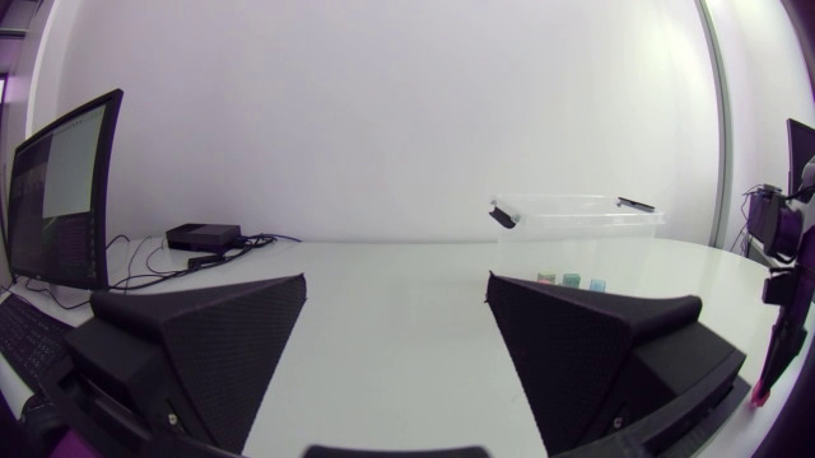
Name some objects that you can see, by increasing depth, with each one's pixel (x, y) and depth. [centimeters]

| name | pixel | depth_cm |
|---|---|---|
| clear plastic bin | [600, 238] | 33.7 |
| small colored cube | [572, 280] | 35.1 |

